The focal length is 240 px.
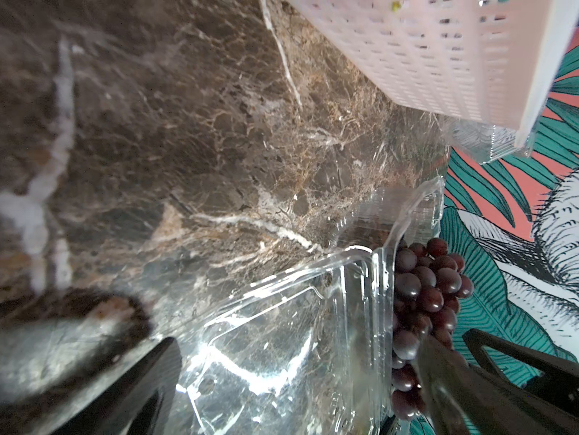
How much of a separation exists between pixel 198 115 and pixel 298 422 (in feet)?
0.761

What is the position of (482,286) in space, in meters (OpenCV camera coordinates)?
(0.453, 0.150, 0.560)

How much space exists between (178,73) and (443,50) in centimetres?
11.0

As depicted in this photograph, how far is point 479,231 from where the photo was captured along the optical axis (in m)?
0.561

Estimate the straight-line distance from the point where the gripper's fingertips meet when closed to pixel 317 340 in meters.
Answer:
0.127

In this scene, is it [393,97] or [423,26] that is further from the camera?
[393,97]

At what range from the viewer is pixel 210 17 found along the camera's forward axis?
3.82 inches

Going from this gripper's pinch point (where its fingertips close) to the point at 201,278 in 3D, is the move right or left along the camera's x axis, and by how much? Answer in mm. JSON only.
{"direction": "left", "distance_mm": 44}

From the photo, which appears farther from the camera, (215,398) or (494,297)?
(494,297)

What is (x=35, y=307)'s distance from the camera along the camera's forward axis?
0.247 ft

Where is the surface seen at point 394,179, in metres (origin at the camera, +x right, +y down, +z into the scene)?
(0.126, -0.042, 0.287)

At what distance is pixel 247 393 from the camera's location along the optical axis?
15.4 centimetres

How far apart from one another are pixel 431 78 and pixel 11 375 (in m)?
0.211

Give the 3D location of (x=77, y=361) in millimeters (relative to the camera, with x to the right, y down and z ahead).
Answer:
(-72, 46, 86)

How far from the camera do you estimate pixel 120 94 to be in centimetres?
8.0

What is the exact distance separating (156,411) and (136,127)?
91mm

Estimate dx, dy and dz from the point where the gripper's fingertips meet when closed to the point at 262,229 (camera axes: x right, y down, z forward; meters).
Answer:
(-0.018, -0.042, 0.043)

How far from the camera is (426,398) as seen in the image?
0.089 metres

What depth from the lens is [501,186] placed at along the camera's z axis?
1.738ft

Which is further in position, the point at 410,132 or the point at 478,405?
the point at 410,132

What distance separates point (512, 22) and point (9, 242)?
0.501ft

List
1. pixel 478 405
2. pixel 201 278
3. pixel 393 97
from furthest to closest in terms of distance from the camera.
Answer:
pixel 393 97 > pixel 201 278 > pixel 478 405

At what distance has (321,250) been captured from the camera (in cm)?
19.1

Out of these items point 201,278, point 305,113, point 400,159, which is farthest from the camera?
point 400,159

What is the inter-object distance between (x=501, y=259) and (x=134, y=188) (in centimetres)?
70.2

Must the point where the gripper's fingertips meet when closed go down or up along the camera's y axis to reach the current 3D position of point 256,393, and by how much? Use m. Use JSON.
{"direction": "down", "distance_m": 0.058}

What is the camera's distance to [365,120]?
0.209 metres
